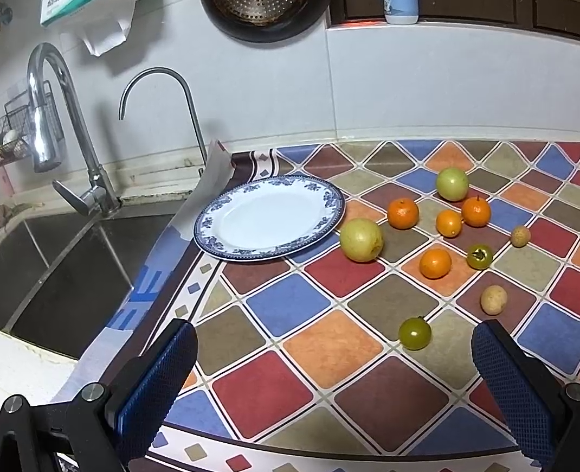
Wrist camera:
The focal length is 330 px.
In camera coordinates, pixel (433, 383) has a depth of 237 millimeters.
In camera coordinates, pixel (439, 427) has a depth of 203 millimeters.
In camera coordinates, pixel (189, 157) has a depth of 659 millimeters.
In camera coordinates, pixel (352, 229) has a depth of 361 millimeters.
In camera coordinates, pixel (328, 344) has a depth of 294 millimeters.
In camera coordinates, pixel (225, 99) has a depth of 583 millimeters.
